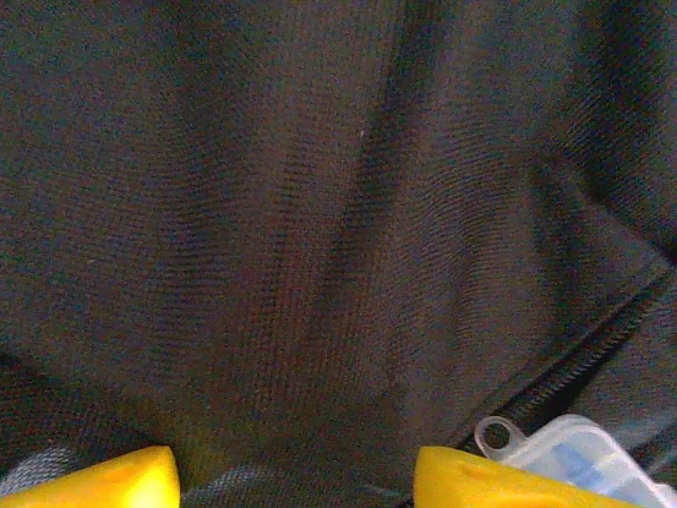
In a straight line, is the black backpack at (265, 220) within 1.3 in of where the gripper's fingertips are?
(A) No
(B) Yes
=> (A)
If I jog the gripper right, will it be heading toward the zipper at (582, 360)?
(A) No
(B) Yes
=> (B)
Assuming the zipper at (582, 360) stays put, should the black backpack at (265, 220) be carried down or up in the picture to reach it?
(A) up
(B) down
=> (B)
